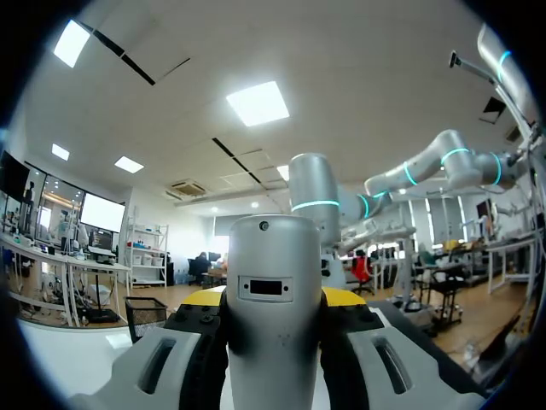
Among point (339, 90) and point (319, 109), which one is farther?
point (319, 109)

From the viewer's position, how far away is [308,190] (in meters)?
0.34

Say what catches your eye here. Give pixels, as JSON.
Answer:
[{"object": "probe", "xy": [275, 317]}]

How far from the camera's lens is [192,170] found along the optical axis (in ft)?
10.82

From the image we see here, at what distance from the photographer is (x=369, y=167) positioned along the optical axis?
321.4 cm

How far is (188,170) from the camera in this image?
3269mm

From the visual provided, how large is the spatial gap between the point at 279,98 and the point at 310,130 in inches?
30.07

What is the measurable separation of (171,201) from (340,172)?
187.79 inches

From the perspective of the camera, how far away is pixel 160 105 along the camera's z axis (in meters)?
1.61

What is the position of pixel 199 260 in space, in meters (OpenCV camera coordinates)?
(-2.368, 1.478, 4.995)

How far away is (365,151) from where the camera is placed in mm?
2714

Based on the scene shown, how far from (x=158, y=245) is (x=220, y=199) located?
7.538ft

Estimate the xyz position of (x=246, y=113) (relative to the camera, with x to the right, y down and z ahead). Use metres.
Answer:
(-0.360, -1.170, 1.908)

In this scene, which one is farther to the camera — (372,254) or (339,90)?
(372,254)

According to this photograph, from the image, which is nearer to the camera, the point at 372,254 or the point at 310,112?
the point at 310,112

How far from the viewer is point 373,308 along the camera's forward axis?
0.52 metres

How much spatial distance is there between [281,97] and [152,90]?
5.046ft

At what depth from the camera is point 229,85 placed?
5.083ft
